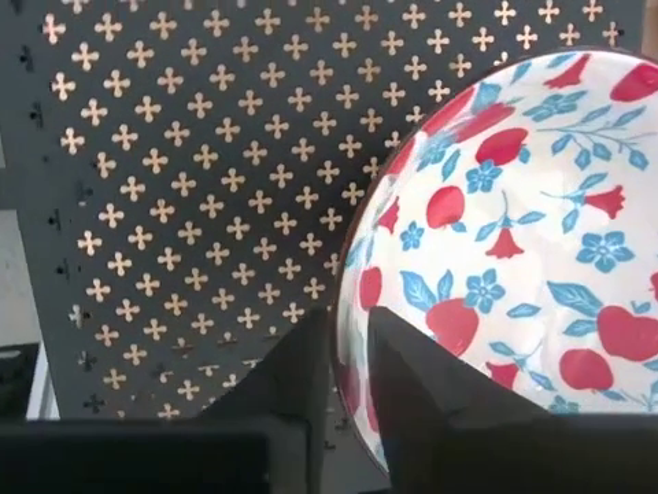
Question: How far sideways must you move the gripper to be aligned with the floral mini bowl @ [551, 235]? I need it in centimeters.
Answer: 6.6 centimeters right

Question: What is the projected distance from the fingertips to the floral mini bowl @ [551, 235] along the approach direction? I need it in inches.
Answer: ~1.5 inches

